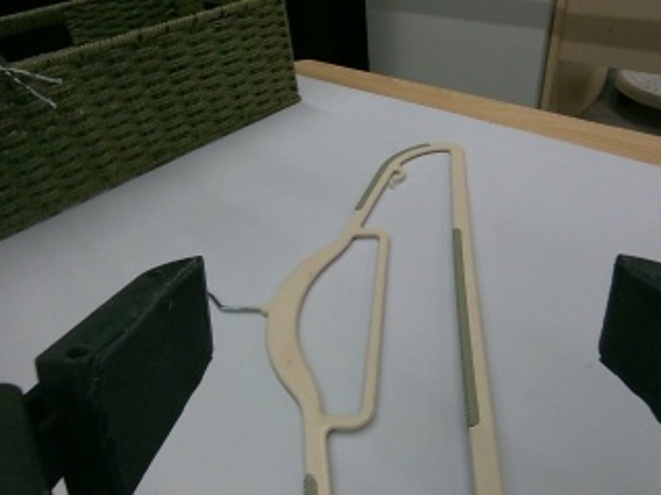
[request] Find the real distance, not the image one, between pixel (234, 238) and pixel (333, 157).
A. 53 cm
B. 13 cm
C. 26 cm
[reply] B.
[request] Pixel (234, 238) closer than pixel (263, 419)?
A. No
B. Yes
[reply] A.
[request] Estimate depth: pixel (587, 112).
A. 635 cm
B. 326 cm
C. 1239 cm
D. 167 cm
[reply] D.
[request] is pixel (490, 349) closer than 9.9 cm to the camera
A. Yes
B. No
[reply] B.
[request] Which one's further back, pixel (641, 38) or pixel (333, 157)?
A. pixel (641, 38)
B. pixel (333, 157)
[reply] A.
